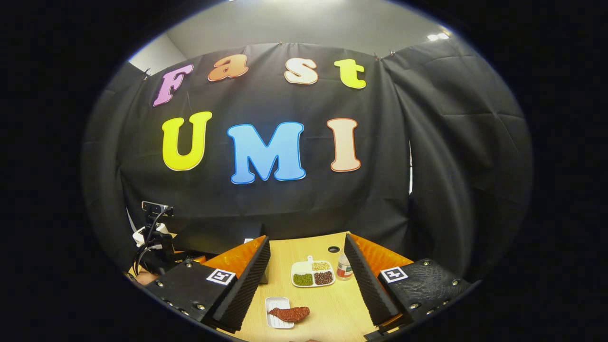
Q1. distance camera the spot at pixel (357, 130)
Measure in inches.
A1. approximately 28.8 inches

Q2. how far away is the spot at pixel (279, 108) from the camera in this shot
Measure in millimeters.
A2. approximately 647 millimeters

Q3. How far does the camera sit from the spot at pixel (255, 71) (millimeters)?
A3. approximately 593 millimeters

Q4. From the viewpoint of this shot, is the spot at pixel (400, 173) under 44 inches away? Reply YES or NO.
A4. YES

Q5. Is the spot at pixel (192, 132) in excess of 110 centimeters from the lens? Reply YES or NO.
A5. NO

